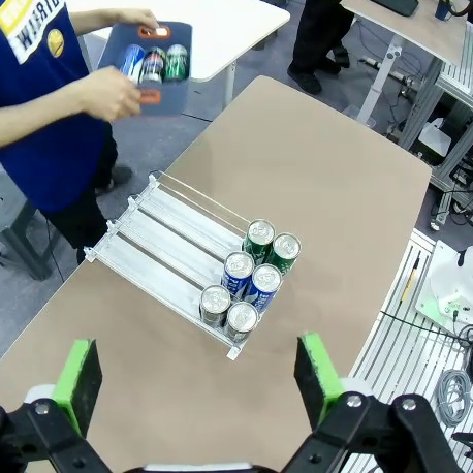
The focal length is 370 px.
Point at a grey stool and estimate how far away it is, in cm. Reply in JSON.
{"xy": [1, 214], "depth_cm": 136.0}
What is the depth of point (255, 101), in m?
1.002
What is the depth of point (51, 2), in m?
0.589
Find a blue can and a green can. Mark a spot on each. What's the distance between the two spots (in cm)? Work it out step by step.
Blue can: pixel (240, 263), depth ~ 63.1 cm
Green can: pixel (285, 250), depth ~ 64.5 cm
Offset in the image plane ~ 8.5 cm
Depth offset = 64.5 - 63.1 = 1.4 cm
Distance = sqrt(offset in the image plane**2 + depth offset**2) = sqrt(8.5**2 + 1.4**2) = 8.6 cm
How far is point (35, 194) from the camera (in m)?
0.851
